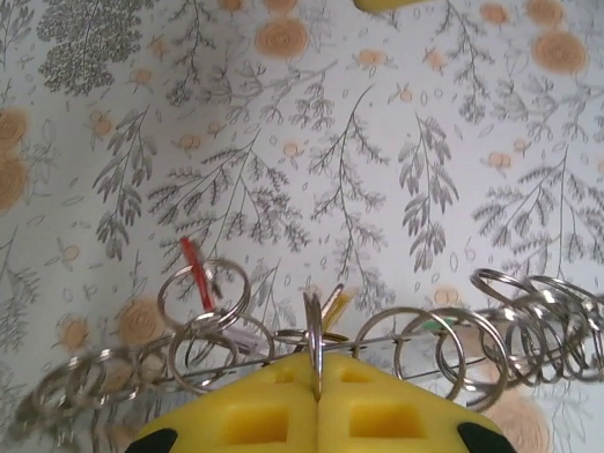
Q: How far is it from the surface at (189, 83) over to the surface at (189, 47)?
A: 3.3 cm
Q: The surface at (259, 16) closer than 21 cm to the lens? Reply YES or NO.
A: NO
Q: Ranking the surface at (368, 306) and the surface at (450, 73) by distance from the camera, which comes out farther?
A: The surface at (450, 73)
